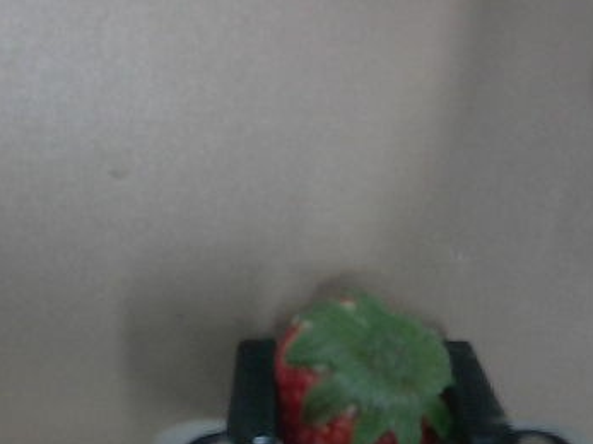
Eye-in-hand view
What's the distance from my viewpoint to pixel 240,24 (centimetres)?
I'd say 13.4 centimetres.
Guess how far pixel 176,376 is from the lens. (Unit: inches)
The depth is 6.0 inches.
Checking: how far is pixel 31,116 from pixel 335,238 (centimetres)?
They're about 5.7 centimetres apart.
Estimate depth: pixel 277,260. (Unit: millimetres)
Pixel 277,260 sits about 147 millimetres away.
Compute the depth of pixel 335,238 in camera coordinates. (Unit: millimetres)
Around 146 millimetres.
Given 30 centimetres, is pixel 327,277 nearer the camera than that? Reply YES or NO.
YES
